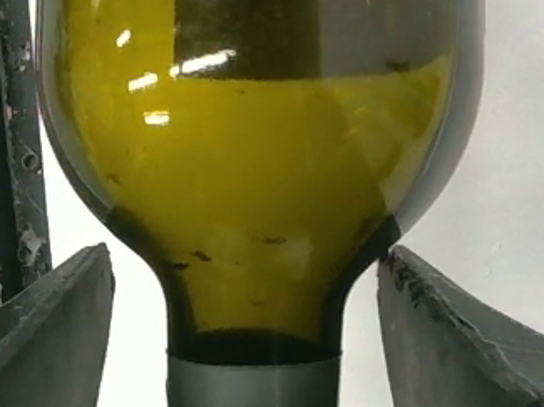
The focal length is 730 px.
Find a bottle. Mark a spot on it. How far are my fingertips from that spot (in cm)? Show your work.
Where the fingertips would meet: at (243, 260), depth ~ 15.0 cm
Bottle: at (261, 0), depth ~ 9.3 cm
Ahead = object depth - fingertip depth = 9.3 - 15.0 = -5.7 cm
Right of the fingertips ~ 0.3 cm
Down from the fingertips ~ -3.9 cm
Straight-line distance = sqrt(ahead**2 + right**2 + down**2) = sqrt((-5.7)**2 + 0.3**2 + (-3.9)**2) = 6.9 cm
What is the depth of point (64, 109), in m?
0.11
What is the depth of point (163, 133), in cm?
9.8
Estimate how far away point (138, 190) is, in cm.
10.2
